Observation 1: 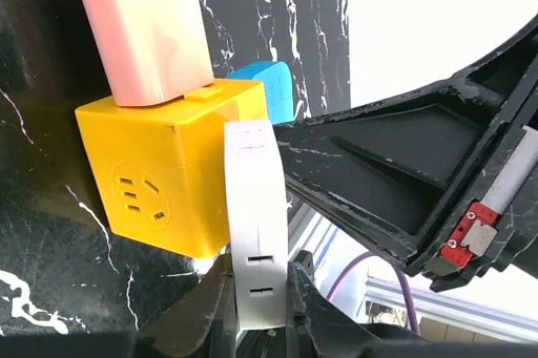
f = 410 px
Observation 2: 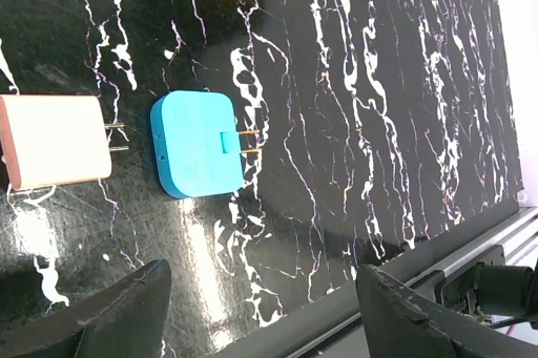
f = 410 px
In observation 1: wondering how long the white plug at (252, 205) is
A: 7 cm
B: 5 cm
A
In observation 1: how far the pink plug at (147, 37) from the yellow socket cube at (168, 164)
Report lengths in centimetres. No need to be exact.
4 cm
